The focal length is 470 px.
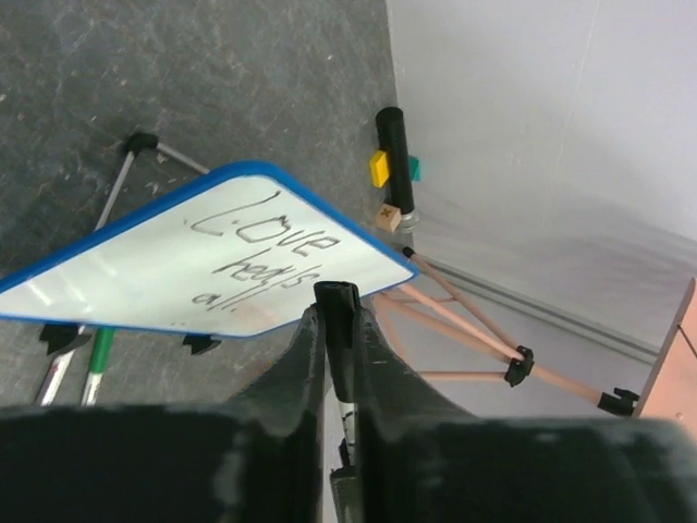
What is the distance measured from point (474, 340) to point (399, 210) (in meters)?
0.23

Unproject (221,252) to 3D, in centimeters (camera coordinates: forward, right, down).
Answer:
(28.7, -7.7, -0.6)

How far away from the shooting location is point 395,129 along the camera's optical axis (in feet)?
2.15

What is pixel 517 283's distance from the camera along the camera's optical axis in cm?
90.6

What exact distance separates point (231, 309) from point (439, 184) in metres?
0.49

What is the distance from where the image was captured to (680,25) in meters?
0.43

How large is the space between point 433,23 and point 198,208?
454mm

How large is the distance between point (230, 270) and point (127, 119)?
5.30 inches

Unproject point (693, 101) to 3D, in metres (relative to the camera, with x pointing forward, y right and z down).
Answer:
(0.478, 0.352, -0.163)

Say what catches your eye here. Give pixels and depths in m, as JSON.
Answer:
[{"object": "whiteboard", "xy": [92, 287], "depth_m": 0.280}]

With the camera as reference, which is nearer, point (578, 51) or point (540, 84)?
point (578, 51)

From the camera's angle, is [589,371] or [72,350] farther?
[589,371]

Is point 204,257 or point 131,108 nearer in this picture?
point 204,257

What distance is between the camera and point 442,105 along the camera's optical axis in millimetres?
653

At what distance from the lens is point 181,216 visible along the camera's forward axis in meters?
0.23

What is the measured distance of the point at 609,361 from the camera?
0.85 m

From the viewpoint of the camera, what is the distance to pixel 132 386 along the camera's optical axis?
1.423ft

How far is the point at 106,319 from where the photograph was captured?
0.34 meters
